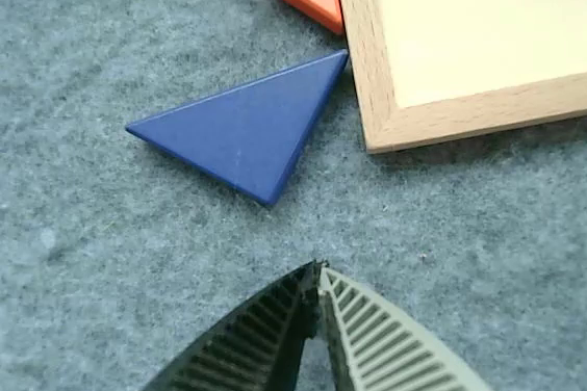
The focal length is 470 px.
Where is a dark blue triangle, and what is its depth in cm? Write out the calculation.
Pixel: (244, 134)
Edges: (235, 88), (275, 201)
Span in pixels = sqrt((275 - 235)^2 + (201 - 88)^2) = 120 px
True span: about 3.3 cm
Depth = focal length * true span / span in pixels = 470 * 3.3 / 120 = 12.9 cm
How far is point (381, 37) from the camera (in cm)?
12.9
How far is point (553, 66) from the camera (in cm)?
12.8
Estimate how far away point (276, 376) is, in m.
0.093
